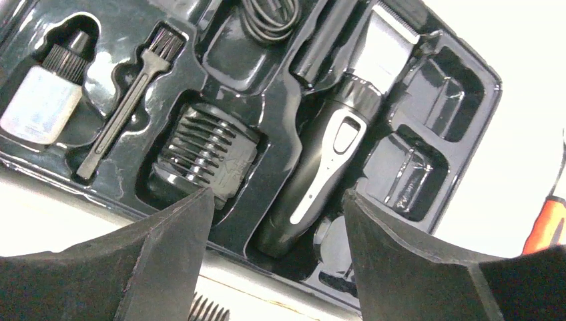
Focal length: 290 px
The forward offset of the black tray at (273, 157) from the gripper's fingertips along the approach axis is 0.025 m.
